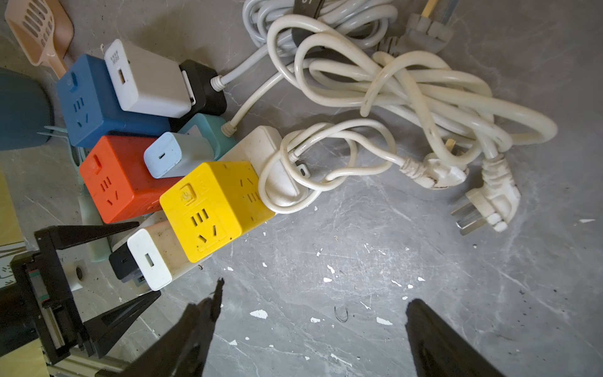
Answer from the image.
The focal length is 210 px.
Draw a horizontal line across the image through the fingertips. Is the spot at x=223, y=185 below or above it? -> Above
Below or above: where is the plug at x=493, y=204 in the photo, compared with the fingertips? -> Above
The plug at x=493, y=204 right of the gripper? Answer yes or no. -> Yes
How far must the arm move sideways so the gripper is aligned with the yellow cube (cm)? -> left 7.1
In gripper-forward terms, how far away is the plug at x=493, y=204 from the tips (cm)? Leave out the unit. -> 7.2
